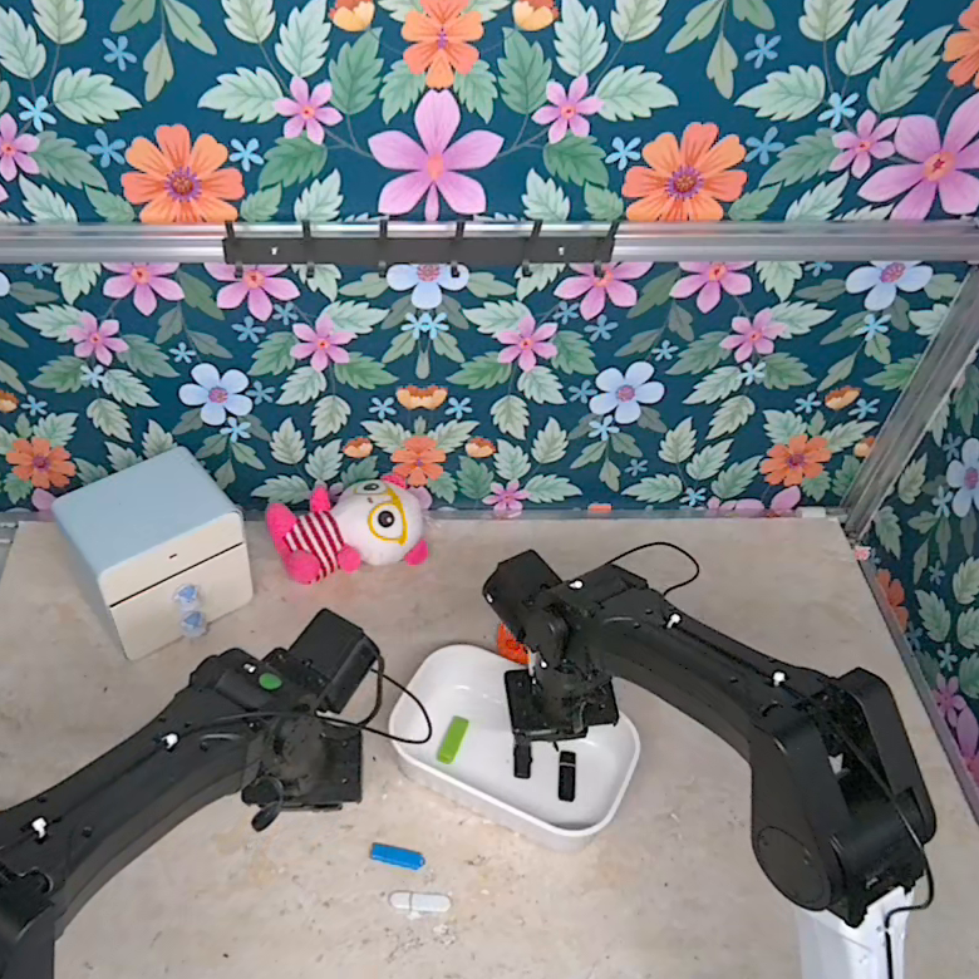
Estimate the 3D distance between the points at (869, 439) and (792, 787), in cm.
81.2
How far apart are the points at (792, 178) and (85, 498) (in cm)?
81.1
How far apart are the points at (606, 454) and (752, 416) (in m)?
0.182
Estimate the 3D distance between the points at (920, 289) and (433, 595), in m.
0.644
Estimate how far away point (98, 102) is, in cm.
85.9
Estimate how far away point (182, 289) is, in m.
1.017
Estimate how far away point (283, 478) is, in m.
1.230
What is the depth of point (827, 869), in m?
0.540
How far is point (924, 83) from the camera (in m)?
0.850
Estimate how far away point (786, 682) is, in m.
0.587
